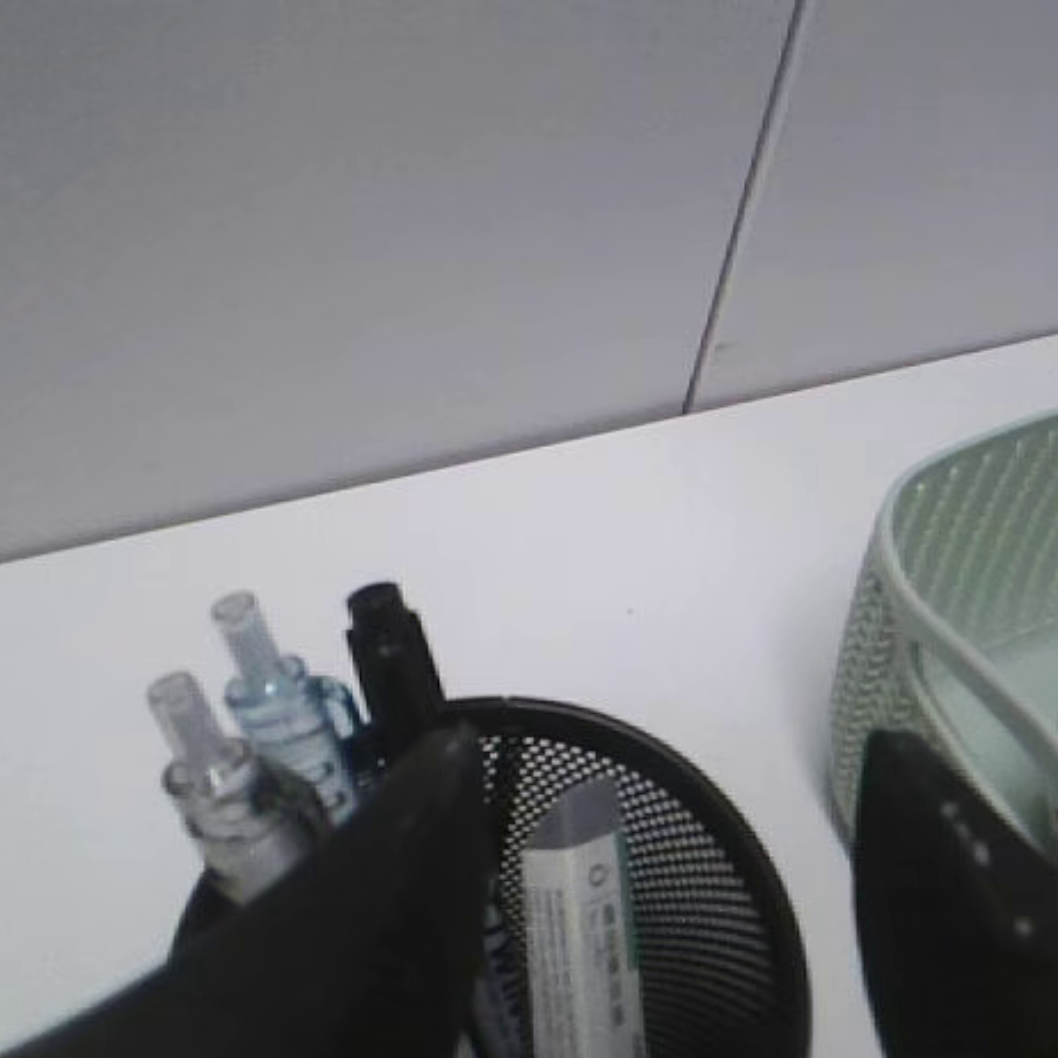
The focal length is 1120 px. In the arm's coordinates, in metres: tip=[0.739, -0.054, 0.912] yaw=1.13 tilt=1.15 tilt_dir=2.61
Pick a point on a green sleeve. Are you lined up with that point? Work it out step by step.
Green sleeve: pixel (589, 940)
Spot straight below the gripper: (578, 1009)
Gap right in the picture ≈ 0.000 m
Gap up in the picture ≈ 0.009 m
Picture right, in the arm's axes = (cos(yaw), sin(yaw)) = (cos(1.13), sin(1.13)) = (0.427, 0.904)
Picture up, in the arm's axes = (-sin(yaw), cos(yaw)) = (-0.904, 0.427)
Move = gap right × picture right + gap up × picture up = 0.000 × (0.427, 0.904) + 0.009 × (-0.904, 0.427) = (-0.008, 0.004) m
New position = tip + move = (0.739, -0.054) + (-0.008, 0.004) = (0.731, -0.050) m
Length of the move = √((-0.008)² + 0.004²) = 0.009 m
Lined up (within 0.02 m)? 0.009 < 0.02, so yes
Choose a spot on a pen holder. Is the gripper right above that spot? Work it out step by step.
Pen holder: pixel (692, 917)
Spot straight below the gripper: (578, 1009)
Gap right in the picture ≈ 0.016 m
Gap up in the picture ≈ 0.013 m
Picture right, in the arm's axes = (cos(yaw), sin(yaw)) = (cos(1.13), sin(1.13)) = (0.427, 0.904)
Picture up, in the arm's axes = (-sin(yaw), cos(yaw)) = (-0.904, 0.427)
Move = gap right × picture right + gap up × picture up = 0.016 × (0.427, 0.904) + 0.013 × (-0.904, 0.427) = (-0.005, 0.020) m
New position = tip + move = (0.739, -0.054) + (-0.005, 0.020) = (0.734, -0.034) m
Length of the move = √((-0.005)² + 0.020²) = 0.021 m
Lined up (within 0.02 m)? 0.021 ≥ 0.02, so no
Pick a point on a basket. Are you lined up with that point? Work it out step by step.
Basket: pixel (1056, 553)
Spot straight below the gripper: (578, 1009)
Gap right in the picture ≈ 0.133 m
Gap up in the picture ≈ 0.148 m
Picture right, in the arm's axes = (cos(yaw), sin(yaw)) = (cos(1.13), sin(1.13)) = (0.427, 0.904)
Picture up, in the arm's axes = (-sin(yaw), cos(yaw)) = (-0.904, 0.427)
Move = gap right × picture right + gap up × picture up = 0.133 × (0.427, 0.904) + 0.148 × (-0.904, 0.427) = (-0.077, 0.183) m
New position = tip + move = (0.739, -0.054) + (-0.077, 0.183) = (0.662, 0.129) m
Length of the move = √((-0.077)² + 0.183²) = 0.199 m
Lined up (within 0.02 m)? 0.199 ≥ 0.02, so no
